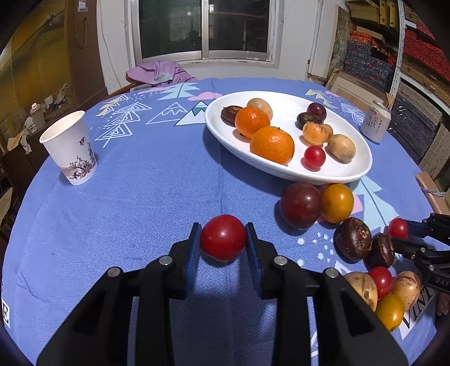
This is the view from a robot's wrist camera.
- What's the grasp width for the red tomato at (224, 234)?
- 2.9 cm
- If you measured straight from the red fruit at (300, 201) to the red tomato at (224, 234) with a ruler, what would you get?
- 6.6 cm
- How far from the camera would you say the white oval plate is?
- 30.1 cm
